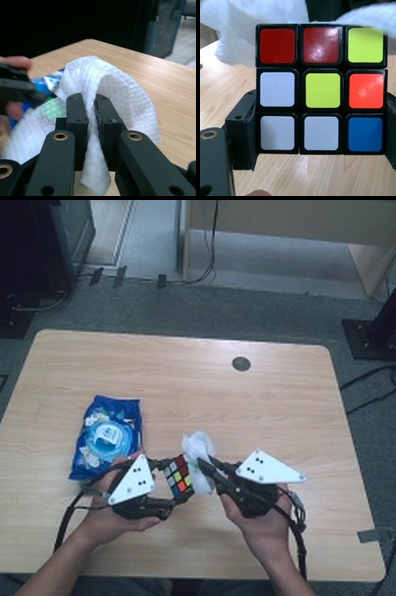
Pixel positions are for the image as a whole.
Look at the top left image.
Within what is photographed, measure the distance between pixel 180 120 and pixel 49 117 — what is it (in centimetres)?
27.9

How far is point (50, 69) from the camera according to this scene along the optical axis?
48.2 centimetres

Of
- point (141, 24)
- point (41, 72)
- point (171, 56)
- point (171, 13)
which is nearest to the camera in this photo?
point (41, 72)

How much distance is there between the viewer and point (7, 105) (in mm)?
163

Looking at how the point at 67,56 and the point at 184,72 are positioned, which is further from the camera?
the point at 67,56

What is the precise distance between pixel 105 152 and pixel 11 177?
4.1 cm

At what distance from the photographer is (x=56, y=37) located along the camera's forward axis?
1.27 m

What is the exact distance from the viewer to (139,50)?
5.014 feet

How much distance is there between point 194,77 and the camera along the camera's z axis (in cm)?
45.5

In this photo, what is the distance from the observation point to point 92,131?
0.09 meters

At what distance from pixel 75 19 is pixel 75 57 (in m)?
0.95

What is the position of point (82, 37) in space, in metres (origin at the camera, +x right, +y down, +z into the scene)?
(-0.140, -0.513, 1.491)

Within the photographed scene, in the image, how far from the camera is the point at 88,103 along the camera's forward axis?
95mm

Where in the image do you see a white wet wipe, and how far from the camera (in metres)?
[112, 87], 0.112 metres

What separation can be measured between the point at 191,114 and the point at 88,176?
317mm

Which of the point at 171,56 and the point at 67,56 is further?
the point at 171,56

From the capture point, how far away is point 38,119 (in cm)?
10.9

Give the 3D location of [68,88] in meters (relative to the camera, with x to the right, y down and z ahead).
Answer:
(-0.020, -0.006, 0.117)
